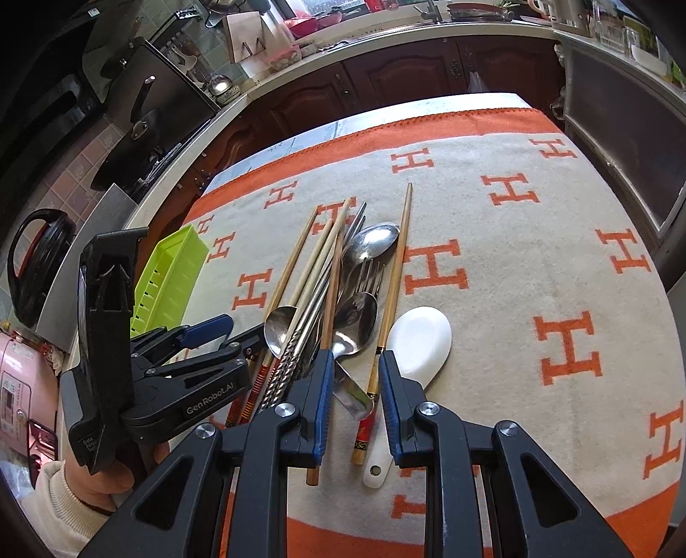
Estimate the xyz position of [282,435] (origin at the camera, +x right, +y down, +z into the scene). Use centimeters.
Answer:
(-1.9, 4.7, 6.8)

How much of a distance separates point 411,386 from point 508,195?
0.639 ft

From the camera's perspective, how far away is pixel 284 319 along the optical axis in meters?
0.202

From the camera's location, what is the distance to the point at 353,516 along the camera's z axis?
0.367 feet

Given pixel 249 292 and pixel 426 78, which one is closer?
pixel 249 292

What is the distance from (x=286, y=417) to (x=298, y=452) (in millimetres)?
13

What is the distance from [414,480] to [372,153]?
1.089 ft

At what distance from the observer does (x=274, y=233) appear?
292 millimetres

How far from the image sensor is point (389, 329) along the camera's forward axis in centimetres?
17.2

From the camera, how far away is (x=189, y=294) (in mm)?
306

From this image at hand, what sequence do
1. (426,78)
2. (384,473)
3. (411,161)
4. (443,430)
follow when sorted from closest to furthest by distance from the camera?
(443,430) → (384,473) → (411,161) → (426,78)

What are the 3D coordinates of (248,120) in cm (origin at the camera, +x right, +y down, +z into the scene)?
(-33.2, -55.3, 75.6)

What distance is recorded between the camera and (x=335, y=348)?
16.8cm

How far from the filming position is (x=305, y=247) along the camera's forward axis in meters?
0.255

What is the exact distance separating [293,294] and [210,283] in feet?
0.462

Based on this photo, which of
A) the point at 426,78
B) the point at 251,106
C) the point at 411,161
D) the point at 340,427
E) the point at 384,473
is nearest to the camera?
the point at 384,473

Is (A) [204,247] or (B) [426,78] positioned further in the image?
(B) [426,78]

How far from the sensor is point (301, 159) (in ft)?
1.231

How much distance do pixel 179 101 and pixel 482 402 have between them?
3.563 ft

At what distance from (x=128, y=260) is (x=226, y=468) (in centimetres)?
10.1

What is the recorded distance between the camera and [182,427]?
0.328 feet

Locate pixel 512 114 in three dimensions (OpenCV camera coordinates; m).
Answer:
(0.230, -0.235, 0.257)

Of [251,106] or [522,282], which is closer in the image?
[522,282]
